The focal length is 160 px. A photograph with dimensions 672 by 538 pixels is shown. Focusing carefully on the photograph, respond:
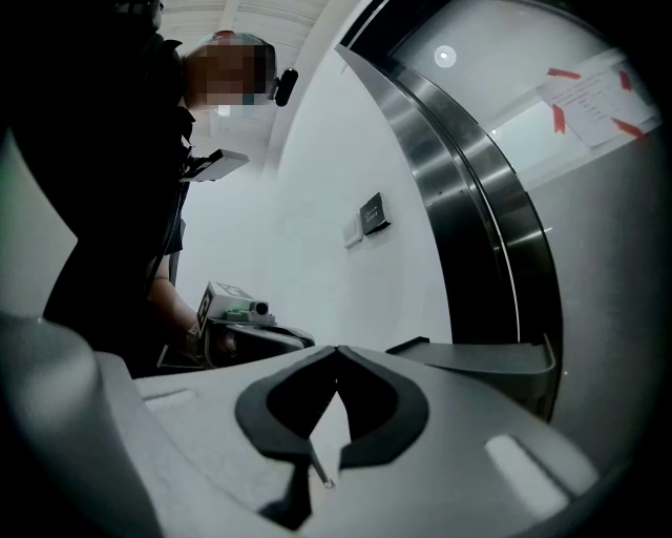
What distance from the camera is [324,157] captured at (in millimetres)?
708

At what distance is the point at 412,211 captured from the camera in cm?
30.5

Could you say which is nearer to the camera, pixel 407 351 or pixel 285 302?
pixel 407 351

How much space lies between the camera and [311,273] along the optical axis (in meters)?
0.745

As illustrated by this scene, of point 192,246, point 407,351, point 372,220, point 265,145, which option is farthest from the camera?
point 265,145

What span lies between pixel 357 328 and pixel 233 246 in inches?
83.50

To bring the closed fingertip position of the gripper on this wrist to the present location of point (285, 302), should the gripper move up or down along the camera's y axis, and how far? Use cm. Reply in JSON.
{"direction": "down", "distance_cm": 19.2}

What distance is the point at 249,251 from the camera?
198.6cm

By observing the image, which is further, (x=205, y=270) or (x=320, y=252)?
(x=205, y=270)

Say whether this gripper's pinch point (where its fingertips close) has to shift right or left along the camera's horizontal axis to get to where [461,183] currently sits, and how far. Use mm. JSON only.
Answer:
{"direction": "right", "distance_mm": 183}

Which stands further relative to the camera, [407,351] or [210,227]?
[210,227]

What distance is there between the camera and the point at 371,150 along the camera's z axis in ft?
1.374

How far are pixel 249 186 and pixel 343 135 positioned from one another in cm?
220.7

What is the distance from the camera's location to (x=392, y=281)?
0.351 metres

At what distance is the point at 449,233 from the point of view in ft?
0.643

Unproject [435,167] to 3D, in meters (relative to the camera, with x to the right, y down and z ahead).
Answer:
(0.158, -0.165, 0.208)

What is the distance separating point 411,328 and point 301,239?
75.0 centimetres

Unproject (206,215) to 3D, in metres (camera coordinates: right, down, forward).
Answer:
(-1.844, -0.746, 1.792)

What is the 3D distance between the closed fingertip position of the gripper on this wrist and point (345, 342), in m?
0.424

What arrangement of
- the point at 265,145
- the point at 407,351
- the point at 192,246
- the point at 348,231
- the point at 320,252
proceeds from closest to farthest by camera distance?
1. the point at 407,351
2. the point at 348,231
3. the point at 320,252
4. the point at 192,246
5. the point at 265,145

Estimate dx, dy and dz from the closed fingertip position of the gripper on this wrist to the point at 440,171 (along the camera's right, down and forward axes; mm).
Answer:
(169, -206, 94)

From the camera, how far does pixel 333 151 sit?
2.089ft

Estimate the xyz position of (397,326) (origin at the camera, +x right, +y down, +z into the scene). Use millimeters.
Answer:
(133, 127, 328)

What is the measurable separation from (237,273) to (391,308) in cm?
209.6

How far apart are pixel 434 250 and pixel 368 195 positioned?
0.847ft

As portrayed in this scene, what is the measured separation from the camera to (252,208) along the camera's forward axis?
2.086 meters

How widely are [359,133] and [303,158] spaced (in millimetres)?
719
